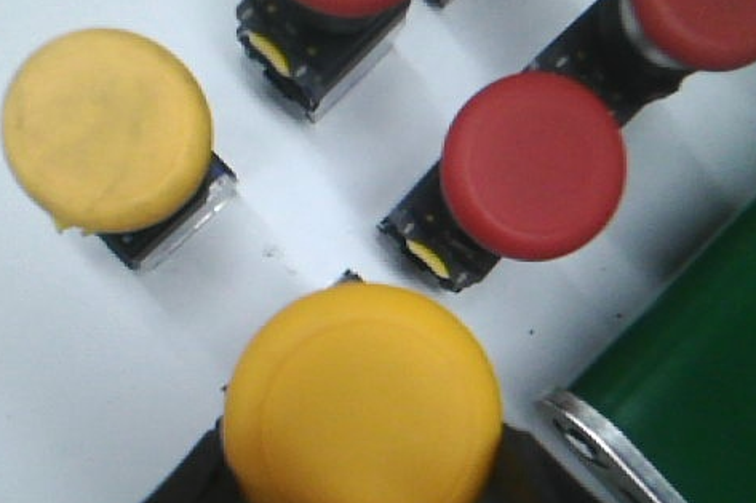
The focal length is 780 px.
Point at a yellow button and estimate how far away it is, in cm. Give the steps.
Position in the image: (360, 425)
Opposite edges: (241, 362), (484, 484)
Apparent size = √((484 - 241)² + (484 - 362)²) = 272 px
Real size ≈ 4.0 cm
Depth = focal length · real size / apparent size = 780 · 4.0 / 272 = 11.5 cm
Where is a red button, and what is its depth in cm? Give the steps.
Position in the image: (534, 147)
Opposite edges: (533, 72), (533, 259)
Apparent size = 259 - 72 = 187 px
Real size ≈ 3.8 cm
Depth = focal length · real size / apparent size = 780 · 3.8 / 187 = 15.9 cm
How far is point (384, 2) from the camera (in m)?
0.157
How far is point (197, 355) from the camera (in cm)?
22.2
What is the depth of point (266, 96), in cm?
22.8
